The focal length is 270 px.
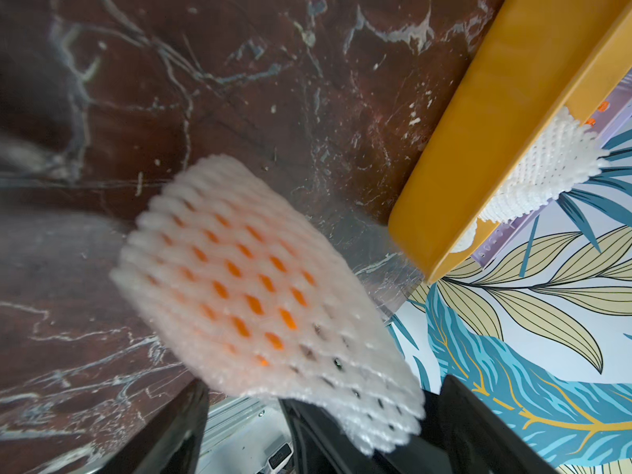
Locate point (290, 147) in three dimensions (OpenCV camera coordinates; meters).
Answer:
(-0.012, -0.042, 0.132)

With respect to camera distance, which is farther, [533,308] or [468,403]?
[533,308]

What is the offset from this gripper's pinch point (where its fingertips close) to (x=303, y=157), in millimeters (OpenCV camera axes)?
(-9, -90, 46)

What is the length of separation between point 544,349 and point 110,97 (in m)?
0.754

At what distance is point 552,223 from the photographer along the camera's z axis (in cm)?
55.2

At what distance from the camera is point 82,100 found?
0.247 ft

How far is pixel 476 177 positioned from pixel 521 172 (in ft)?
0.168

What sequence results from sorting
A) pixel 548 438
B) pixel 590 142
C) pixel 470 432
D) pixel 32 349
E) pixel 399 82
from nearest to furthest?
pixel 470 432 < pixel 32 349 < pixel 399 82 < pixel 590 142 < pixel 548 438

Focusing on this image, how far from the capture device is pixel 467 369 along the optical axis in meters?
0.618

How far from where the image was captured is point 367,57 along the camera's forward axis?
127 millimetres

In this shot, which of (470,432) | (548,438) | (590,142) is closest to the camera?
(470,432)

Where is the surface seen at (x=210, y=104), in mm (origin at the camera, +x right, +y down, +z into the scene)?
(-38, -45, 97)

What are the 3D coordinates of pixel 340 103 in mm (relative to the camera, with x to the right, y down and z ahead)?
(13, -63, 134)

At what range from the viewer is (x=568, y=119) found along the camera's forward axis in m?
0.197

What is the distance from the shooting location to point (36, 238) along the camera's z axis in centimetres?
8.9

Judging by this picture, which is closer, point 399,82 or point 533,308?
point 399,82

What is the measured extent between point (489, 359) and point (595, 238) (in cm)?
31.5

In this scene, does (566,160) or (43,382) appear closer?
(43,382)

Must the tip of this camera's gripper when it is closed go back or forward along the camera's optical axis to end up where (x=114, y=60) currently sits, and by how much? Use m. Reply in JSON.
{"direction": "back", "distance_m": 0.021}

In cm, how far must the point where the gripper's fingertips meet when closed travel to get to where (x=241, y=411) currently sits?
31.6

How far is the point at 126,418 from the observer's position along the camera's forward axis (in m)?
0.189

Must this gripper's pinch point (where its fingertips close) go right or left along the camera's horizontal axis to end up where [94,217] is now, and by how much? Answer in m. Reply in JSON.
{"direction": "left", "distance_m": 0.081}

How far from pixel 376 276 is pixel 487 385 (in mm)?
463

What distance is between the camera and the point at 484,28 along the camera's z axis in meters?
0.171

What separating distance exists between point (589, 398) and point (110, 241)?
0.777m

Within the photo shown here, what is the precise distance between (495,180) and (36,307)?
9.39 inches

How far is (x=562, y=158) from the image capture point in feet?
0.606
